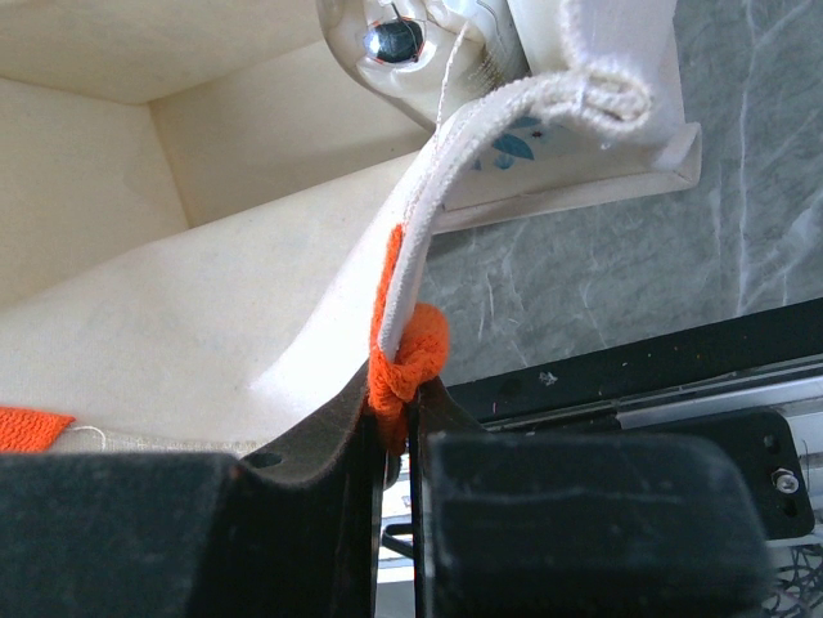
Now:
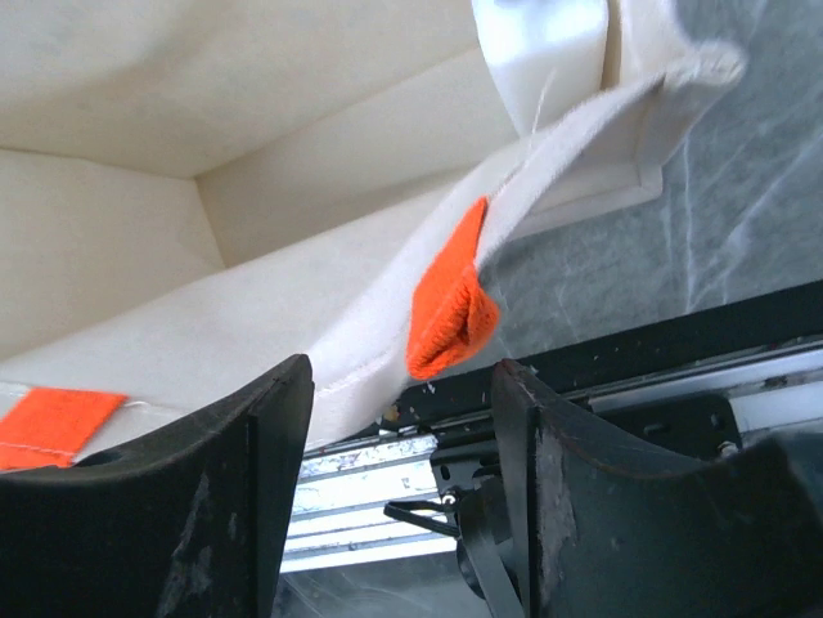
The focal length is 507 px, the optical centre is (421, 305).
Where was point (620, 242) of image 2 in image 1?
[658, 231]
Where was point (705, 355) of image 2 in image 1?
[757, 365]
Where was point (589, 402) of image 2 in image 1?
[617, 416]
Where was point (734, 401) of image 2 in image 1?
[792, 419]
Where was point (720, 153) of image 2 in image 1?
[786, 122]
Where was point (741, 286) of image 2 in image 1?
[805, 284]
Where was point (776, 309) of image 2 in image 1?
out of view
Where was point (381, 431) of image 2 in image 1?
hidden
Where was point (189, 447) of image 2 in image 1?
on the gripper
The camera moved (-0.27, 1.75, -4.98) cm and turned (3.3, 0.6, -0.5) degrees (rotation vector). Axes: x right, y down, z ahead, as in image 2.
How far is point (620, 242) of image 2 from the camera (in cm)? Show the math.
In image 1: (658, 231)
Lens distortion: small
Corrected for the turn = (658, 231) rotated by (-3.3, -0.6, 0.5) degrees = (651, 263)
Disparity in x = 651 - 620 = 31 px
Pixels from centre = 651 - 421 = 230 px
Depth = (focal length · move right - pixels from centre · move ahead) / disparity = (507 · (-0.27) - 230 · (-4.98)) / 31 = (-136.89 - (-1145.4)) / 31 = 1008.51 / 31 = 32.5 cm
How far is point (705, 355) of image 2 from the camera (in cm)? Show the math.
In image 1: (757, 365)
Lens distortion: small
Corrected for the turn = (757, 365) rotated by (-3.3, -0.6, 0.5) degrees = (752, 397)
Disparity in x = 752 - 705 = 47 px
Pixels from centre = 752 - 421 = 331 px
Depth = (focal length · move right - pixels from centre · move ahead) / disparity = (507 · (-0.27) - 331 · (-4.98)) / 47 = (-136.89 - (-1648.38)) / 47 = 1511.49 / 47 = 32.2 cm
